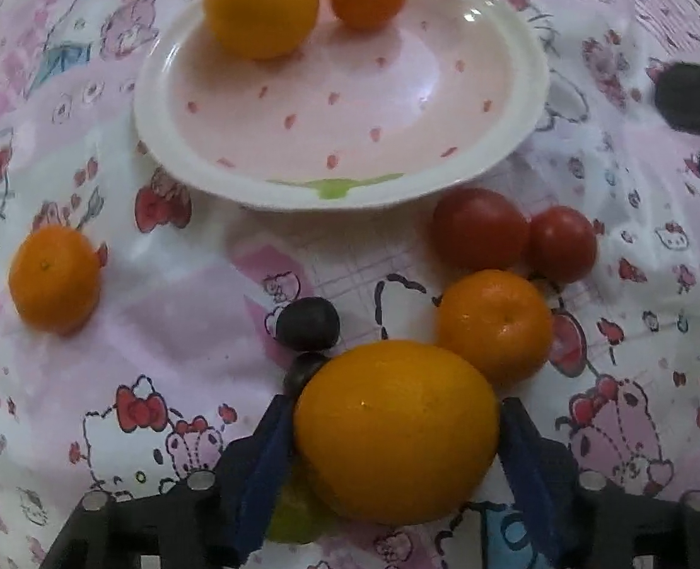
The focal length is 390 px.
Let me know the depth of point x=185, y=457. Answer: 0.126 m or so.
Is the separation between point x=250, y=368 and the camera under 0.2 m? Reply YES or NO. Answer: YES
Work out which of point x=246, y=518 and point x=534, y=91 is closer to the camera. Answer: The nearer one is point x=246, y=518.
